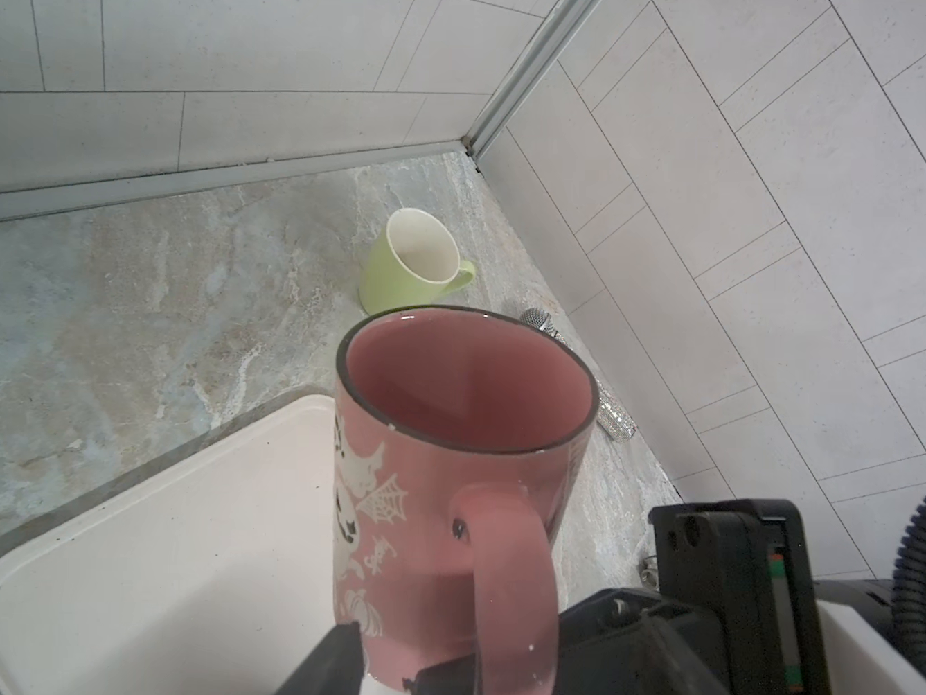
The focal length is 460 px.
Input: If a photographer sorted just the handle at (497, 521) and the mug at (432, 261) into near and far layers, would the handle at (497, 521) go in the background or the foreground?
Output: the foreground
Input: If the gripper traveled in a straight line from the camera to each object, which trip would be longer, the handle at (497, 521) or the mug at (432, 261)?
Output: the mug
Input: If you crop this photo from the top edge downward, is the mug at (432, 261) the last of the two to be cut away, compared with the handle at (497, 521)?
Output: no
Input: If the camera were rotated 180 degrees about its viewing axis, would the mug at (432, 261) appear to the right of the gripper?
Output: yes
